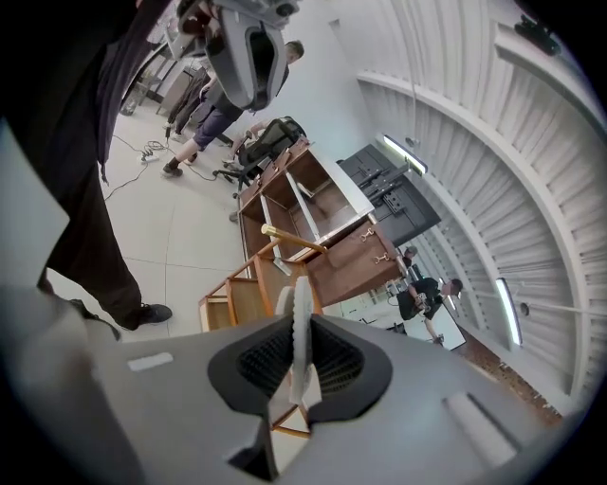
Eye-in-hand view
How far away from the viewer does the surface at (374, 278) sit? Round it. Tell me briefly.
I'd say 57 centimetres.
Could you estimate how far the surface at (344, 153) is from the camera? Round it. Tell me briefly.
It's 325 centimetres away.
the surface at (404, 129) vs the surface at (284, 204), which is further away
Tell me briefly.
The surface at (404, 129) is further away.
In terms of depth, which comes first from the camera: the surface at (207, 291) or the surface at (210, 225)? Tell me briefly.
The surface at (207, 291) is nearer the lens.
